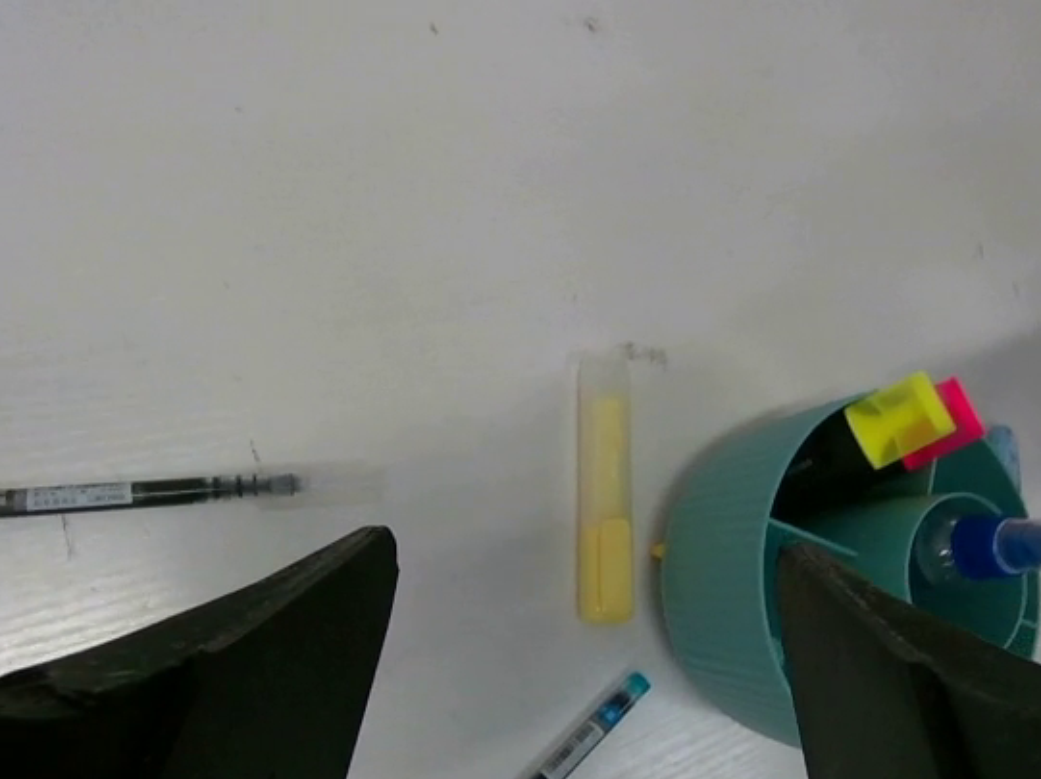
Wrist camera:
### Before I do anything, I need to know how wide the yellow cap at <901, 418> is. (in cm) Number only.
3.3

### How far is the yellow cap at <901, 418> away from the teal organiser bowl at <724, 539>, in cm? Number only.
8.0

